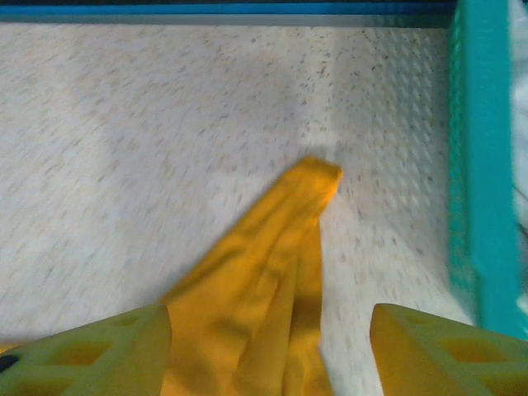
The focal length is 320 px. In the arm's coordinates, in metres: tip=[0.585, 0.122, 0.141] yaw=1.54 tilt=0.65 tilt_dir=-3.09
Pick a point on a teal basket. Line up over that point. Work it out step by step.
Teal basket: pixel (484, 268)
Where the gripper would land: (280, 290)
Offset right in the picture ≈ 0.072 m
Offset up in the picture ≈ 0.013 m
Picture right, in the arm's axes = (cos(yaw), sin(yaw)) = (cos(1.54), sin(1.54)) = (0.031, 1.000)
Picture up, in the arm's axes = (-sin(yaw), cos(yaw)) = (-1.000, 0.031)
Move = offset right × picture right + offset up × picture up = 0.072 × (0.031, 1.000) + 0.013 × (-1.000, 0.031) = (-0.011, 0.072) m
Target = tip + move = (0.585, 0.122) + (-0.011, 0.072) = (0.574, 0.194) m
Distance to move = √((-0.011)² + 0.072²) = 0.073 m
Lined up already (within 0.02 m)? 0.073 ≥ 0.02, so no
